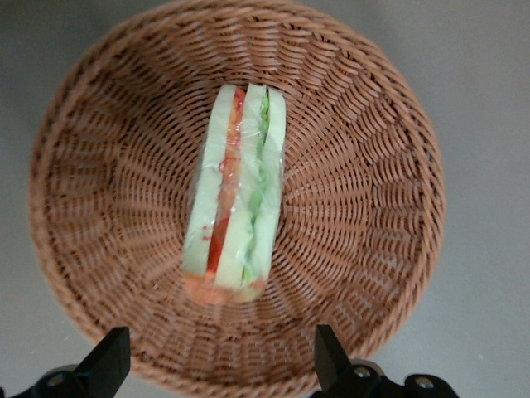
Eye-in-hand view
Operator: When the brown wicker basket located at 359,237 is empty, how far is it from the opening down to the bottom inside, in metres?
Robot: 0.041
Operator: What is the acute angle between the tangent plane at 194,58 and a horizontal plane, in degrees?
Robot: 59
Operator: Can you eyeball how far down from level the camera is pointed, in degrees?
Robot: 81
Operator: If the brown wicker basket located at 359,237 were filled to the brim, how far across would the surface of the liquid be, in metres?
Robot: 0.272
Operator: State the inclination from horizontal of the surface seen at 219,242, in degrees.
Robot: 14
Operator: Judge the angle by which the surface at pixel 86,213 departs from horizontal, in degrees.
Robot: 58
